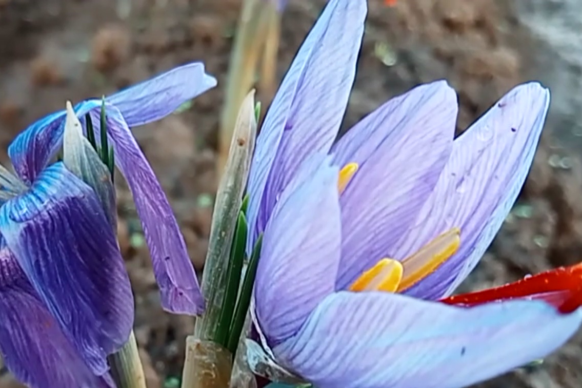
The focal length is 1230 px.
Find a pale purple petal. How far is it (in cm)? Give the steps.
Pixel: (418, 345)
Edge pixels: (277, 357), (575, 330)
Apparent size = √((575 − 277)² + (357 − 330)²) = 299 px
Real size ≈ 2.7 cm
Distance from the camera = focal length × real size ÷ apparent size = 1230 × 2.7 ÷ 299 = 11.1 cm
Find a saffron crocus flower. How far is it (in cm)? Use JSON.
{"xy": [17, 250], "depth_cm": 12.2}
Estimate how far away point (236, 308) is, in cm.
12.8
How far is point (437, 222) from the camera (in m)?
0.127
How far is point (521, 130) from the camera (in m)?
0.128
